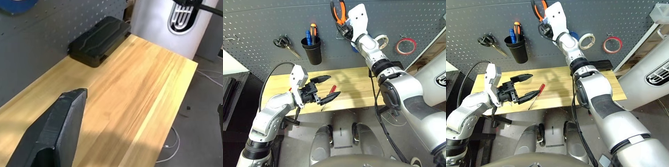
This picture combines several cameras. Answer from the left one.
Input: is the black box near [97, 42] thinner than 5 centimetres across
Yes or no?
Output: No.
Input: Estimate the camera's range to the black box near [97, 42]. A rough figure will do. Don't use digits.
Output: Fifty-seven centimetres.
